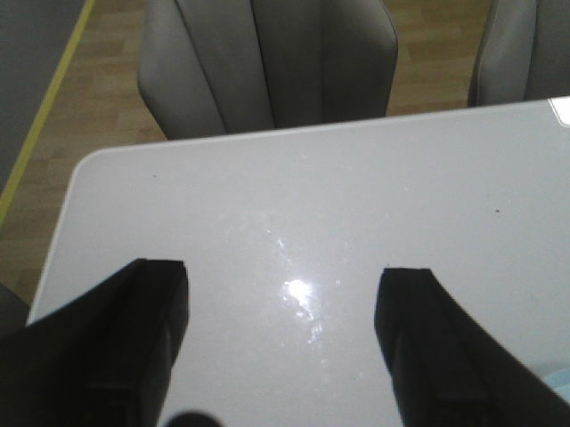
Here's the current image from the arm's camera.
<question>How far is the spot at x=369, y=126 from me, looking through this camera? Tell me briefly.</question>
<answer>Depth: 693 mm.</answer>
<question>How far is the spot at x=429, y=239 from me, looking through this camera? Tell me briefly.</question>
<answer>Depth: 569 mm.</answer>
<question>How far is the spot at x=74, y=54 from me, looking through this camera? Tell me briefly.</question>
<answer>Depth: 2254 mm.</answer>
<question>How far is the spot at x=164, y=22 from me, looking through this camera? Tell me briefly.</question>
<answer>Depth: 784 mm.</answer>
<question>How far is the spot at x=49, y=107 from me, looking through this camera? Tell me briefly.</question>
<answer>Depth: 2040 mm.</answer>
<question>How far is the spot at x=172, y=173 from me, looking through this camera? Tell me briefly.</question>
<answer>Depth: 692 mm.</answer>
